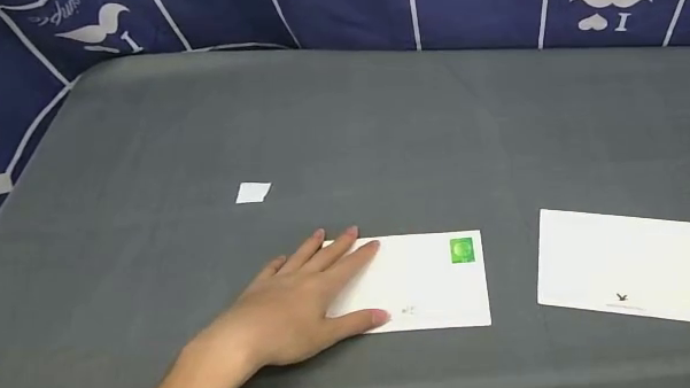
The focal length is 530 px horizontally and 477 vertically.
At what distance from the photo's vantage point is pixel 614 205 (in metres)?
0.462

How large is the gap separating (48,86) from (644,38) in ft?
2.263

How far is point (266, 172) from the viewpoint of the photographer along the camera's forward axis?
0.554 metres

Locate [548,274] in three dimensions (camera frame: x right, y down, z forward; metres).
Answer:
(0.173, 0.077, 0.438)

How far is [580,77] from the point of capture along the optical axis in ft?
1.846

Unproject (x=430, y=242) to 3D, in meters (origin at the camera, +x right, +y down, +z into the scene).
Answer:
(0.077, 0.048, 0.477)

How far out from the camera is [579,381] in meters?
0.391

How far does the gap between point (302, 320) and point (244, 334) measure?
4.1cm

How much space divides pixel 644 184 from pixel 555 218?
100 millimetres

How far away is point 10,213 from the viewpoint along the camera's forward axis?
0.580 m

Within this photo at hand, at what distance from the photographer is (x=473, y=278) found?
0.454 meters

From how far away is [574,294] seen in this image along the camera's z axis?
1.396 feet

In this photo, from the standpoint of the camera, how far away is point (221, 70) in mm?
656

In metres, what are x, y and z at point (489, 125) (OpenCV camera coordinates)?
(0.151, -0.080, 0.539)

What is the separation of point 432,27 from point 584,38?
7.38 inches

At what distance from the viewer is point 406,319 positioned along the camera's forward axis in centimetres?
44.2

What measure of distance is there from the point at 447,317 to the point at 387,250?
0.273 ft
